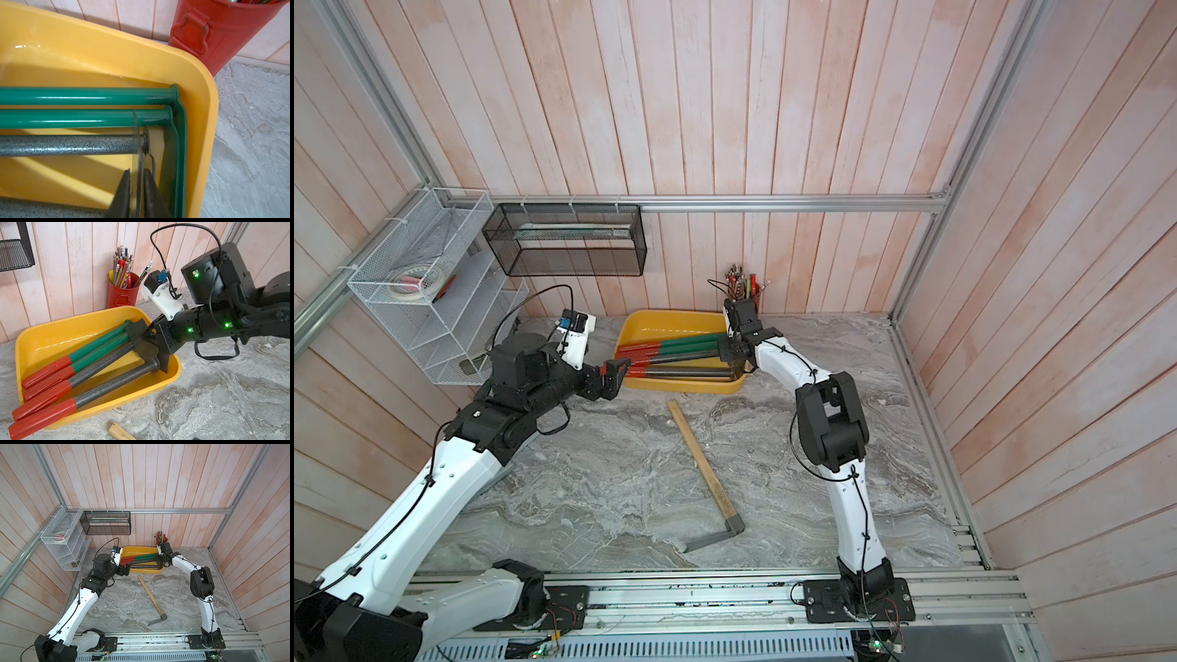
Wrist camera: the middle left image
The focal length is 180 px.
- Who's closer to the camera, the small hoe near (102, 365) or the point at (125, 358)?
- the small hoe near (102, 365)
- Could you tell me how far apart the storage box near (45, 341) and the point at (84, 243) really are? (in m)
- approx. 0.257m
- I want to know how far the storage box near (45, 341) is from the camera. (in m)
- approx. 0.434m
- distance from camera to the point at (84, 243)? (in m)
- approx. 0.455m
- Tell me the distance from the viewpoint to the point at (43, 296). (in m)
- approx. 0.459m
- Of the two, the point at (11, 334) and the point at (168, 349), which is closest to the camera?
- the point at (168, 349)
